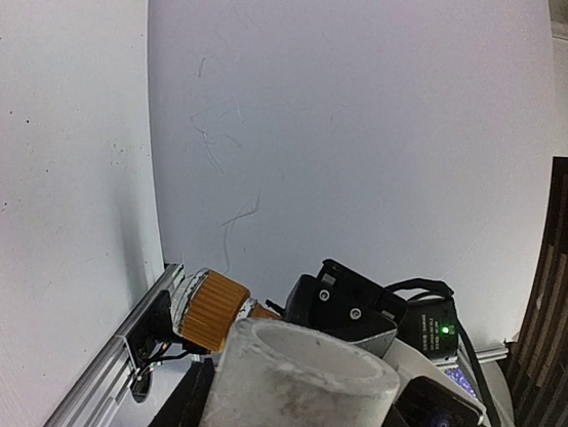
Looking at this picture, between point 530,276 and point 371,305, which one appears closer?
point 371,305

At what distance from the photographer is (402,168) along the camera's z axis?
28.56 inches

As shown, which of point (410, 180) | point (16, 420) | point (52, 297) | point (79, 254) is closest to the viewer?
point (16, 420)

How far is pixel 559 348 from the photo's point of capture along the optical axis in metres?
1.722

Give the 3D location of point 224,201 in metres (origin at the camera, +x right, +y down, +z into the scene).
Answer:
(-0.132, -0.026, 0.760)

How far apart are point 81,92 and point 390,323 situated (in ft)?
1.601

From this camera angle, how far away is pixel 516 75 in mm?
650

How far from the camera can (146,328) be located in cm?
60.1

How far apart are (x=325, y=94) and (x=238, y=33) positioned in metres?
0.227

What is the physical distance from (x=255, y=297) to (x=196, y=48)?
58.2 cm

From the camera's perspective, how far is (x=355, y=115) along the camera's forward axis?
2.302 ft

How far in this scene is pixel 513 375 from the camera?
7.345ft

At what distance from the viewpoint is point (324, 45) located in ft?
2.183

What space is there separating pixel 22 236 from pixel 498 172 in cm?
90.3

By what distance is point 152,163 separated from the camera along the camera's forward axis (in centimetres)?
70.5

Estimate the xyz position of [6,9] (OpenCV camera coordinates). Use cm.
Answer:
(-30.1, -21.6, 24.8)

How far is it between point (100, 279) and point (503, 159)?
864mm

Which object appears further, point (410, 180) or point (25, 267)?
point (410, 180)

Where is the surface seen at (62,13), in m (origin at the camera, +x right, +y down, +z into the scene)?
(-0.298, -0.264, 0.348)

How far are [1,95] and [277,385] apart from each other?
0.393m

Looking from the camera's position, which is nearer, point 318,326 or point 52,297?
point 318,326

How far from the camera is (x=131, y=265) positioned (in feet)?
1.979

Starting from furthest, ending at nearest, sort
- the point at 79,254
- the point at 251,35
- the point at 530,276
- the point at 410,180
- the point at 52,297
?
the point at 530,276 → the point at 410,180 → the point at 251,35 → the point at 79,254 → the point at 52,297
